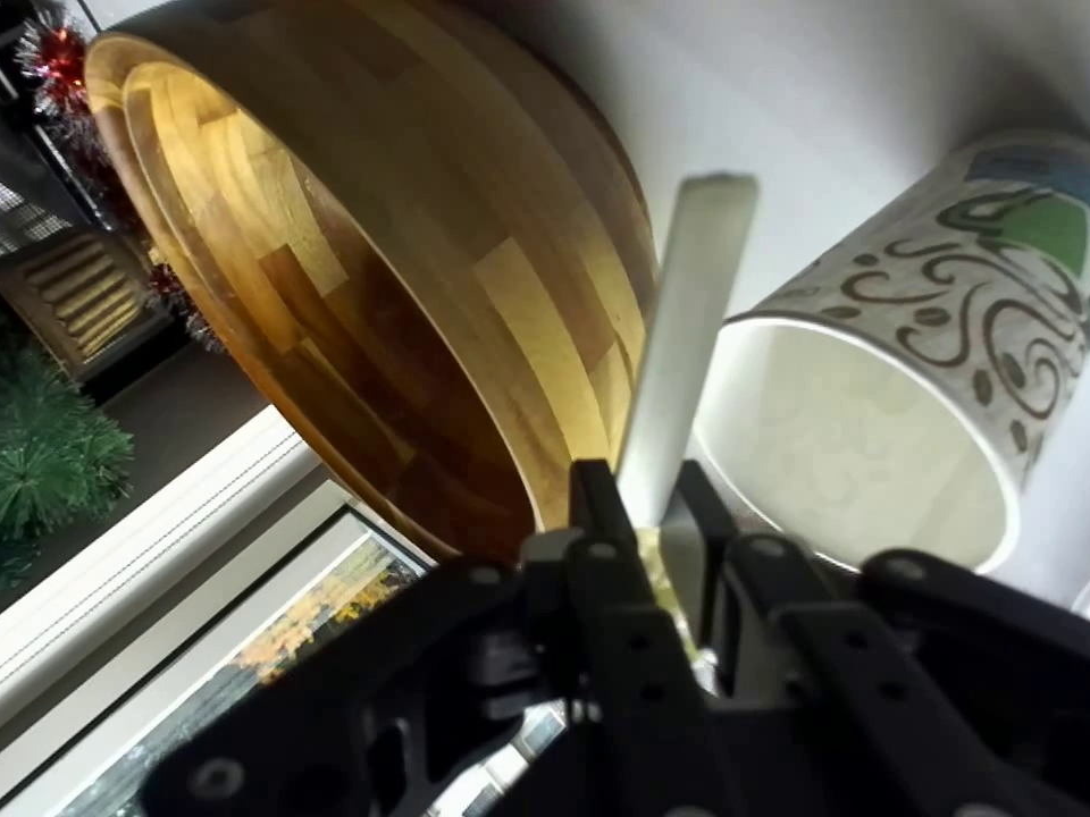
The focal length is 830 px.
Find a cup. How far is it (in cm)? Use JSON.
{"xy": [891, 415], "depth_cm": 24.7}
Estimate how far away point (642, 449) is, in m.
0.150
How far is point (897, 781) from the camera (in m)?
0.074
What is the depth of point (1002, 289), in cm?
19.0
